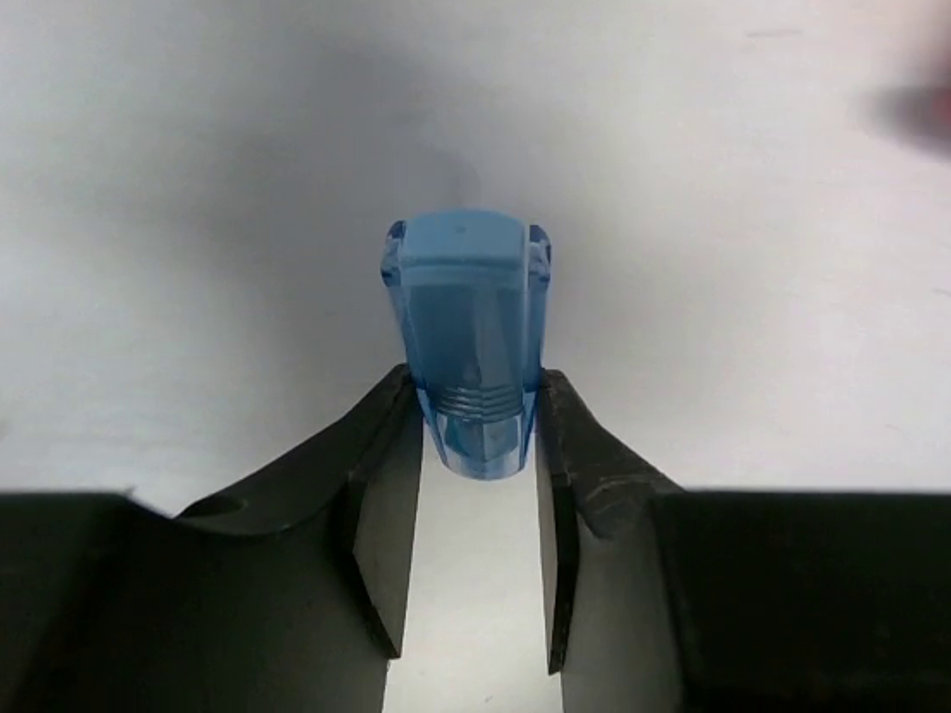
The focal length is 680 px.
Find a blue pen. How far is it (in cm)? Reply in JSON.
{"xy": [466, 274], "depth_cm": 11.4}
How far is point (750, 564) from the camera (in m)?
0.03
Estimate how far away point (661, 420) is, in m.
0.20
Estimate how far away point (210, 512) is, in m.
0.07
